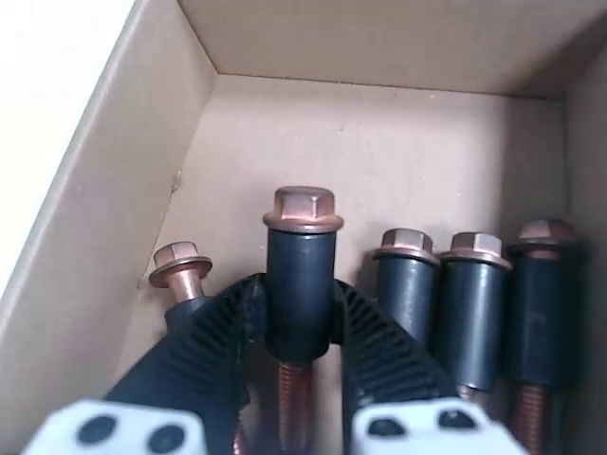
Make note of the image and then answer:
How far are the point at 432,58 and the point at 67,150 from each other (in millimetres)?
126

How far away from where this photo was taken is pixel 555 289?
0.389 ft

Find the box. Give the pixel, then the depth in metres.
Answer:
(105, 209), 0.139 metres

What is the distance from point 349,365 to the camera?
9.4 centimetres

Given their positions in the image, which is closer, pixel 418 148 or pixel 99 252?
pixel 99 252

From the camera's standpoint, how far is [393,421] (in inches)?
3.07

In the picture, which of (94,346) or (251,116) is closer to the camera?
(94,346)

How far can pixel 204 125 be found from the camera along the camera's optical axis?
0.587 ft

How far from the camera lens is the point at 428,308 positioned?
125 millimetres

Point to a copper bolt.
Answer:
[301, 266]

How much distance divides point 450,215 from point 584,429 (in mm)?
72

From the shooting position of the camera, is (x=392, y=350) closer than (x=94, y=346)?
Yes

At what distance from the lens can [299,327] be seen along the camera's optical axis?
0.117 meters

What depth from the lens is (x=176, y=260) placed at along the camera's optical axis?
14.1 cm

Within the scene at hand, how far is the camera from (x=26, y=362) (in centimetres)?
11.8

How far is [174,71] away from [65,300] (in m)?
0.090

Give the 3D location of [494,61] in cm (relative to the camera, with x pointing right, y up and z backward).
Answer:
(6.6, 6.0, -15.5)

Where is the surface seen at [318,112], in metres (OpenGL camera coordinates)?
(0.002, 0.047, -0.174)
